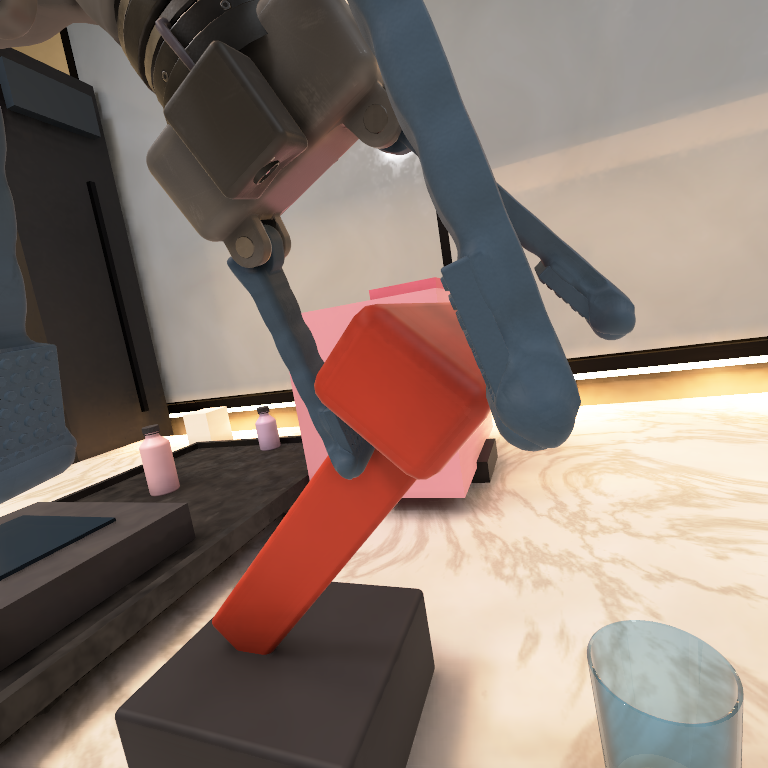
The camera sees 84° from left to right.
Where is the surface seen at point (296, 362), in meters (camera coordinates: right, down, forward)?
(-0.043, -0.011, 0.208)

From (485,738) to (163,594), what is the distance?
0.37 meters

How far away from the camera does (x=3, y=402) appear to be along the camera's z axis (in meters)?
0.11

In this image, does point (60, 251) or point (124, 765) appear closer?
point (124, 765)

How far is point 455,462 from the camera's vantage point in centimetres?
64.6

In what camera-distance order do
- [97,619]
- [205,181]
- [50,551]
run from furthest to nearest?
[50,551] → [97,619] → [205,181]

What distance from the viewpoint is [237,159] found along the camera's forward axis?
0.14 meters

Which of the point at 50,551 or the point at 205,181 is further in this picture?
the point at 50,551

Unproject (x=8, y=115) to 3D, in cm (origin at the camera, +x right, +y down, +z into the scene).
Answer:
(-127.0, -90.8, 143.3)

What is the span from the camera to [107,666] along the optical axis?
451 mm

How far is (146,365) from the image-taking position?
182.9 centimetres

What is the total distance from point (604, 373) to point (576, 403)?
53.63 inches

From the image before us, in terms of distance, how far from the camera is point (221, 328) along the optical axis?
5.738 ft

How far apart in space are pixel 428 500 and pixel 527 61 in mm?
1262

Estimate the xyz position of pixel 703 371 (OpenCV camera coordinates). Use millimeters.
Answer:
(928, -36, 1231)

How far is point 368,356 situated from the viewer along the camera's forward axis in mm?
131

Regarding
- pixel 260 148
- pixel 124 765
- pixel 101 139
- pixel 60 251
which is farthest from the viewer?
pixel 101 139

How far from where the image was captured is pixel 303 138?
0.493 ft

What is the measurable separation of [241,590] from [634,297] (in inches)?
50.92

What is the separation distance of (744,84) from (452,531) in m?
1.33

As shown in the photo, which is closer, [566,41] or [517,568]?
[517,568]

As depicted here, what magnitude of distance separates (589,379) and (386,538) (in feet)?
3.26

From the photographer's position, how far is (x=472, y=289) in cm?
7.8
